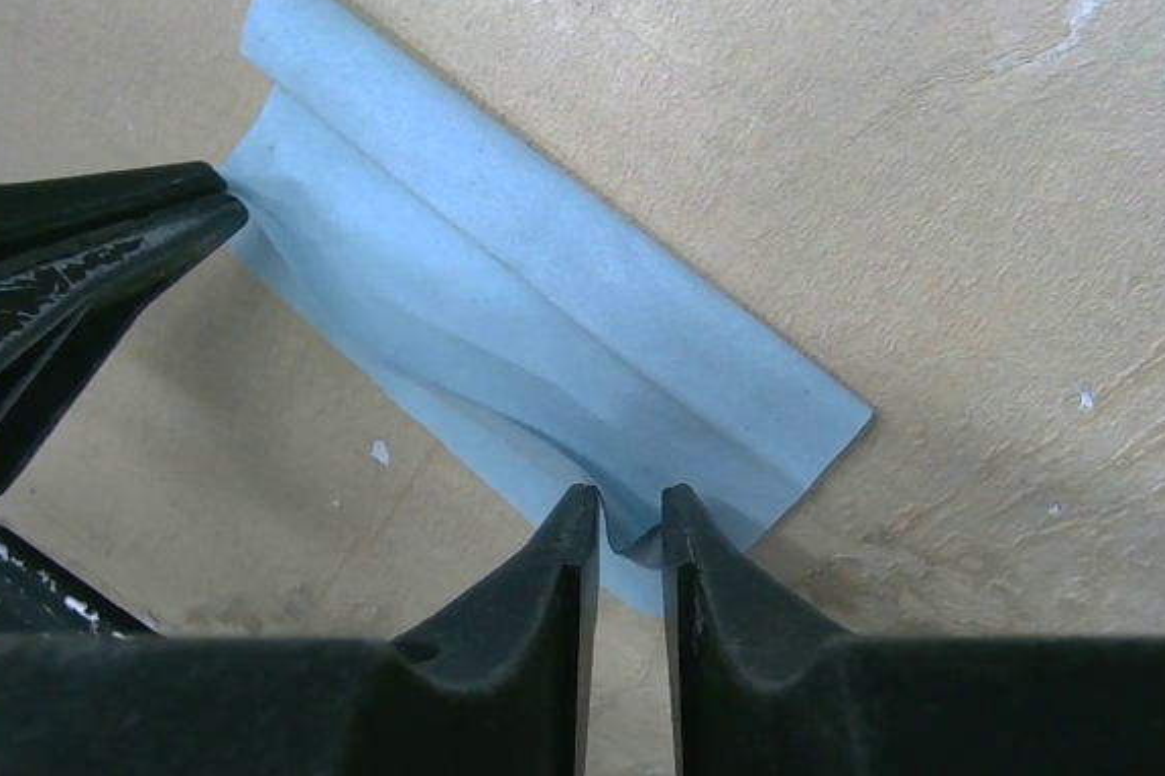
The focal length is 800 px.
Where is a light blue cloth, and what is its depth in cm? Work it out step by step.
Location: (525, 324)
Opposite edges: (259, 122), (771, 523)
Size in pixels = sqrt((771 - 259)^2 + (523 - 122)^2) = 650 px
Real size ≈ 13.7 cm
Depth = focal length * real size / size in pixels = 800 * 13.7 / 650 = 16.9 cm
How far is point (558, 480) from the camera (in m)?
0.17
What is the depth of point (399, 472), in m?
0.18
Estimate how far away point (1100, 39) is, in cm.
11.6
